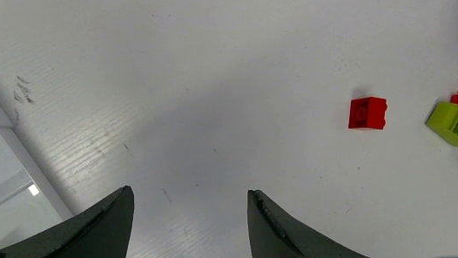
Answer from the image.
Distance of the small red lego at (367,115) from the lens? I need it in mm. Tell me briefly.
The small red lego at (367,115) is at a depth of 342 mm.
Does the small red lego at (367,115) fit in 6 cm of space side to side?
yes
